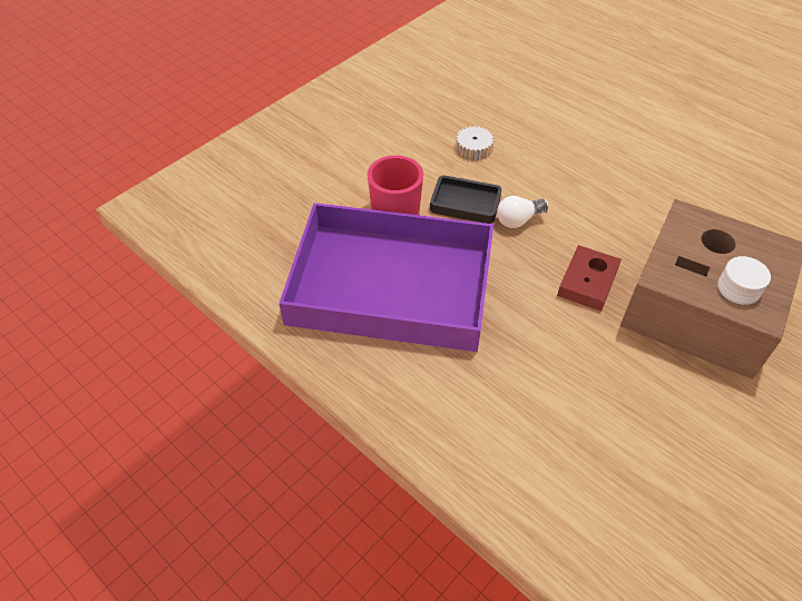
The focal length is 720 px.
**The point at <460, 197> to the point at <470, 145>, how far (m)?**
0.079 m

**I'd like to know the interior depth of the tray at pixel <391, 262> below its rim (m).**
0.032 m

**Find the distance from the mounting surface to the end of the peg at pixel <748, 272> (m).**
0.022 m

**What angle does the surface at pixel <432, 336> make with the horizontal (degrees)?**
90°

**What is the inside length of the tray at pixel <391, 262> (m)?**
0.185 m

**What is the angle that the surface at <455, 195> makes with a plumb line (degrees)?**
90°

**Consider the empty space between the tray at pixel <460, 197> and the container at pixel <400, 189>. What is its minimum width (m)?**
0.012 m

